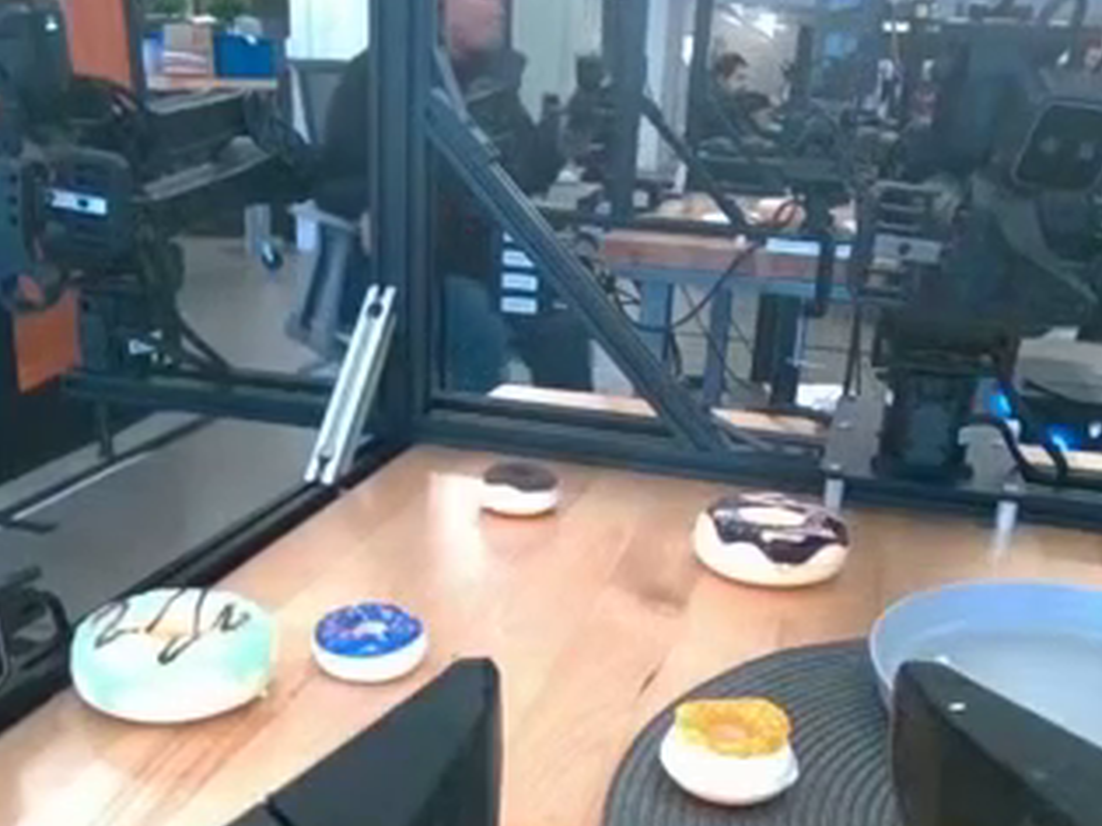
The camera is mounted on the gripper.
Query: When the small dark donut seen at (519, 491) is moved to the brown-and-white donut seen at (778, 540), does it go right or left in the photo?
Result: right
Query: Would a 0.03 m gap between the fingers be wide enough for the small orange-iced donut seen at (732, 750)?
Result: no
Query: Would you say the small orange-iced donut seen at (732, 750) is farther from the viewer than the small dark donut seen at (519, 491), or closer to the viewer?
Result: closer
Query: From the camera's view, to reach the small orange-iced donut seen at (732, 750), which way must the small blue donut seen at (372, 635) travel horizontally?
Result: right
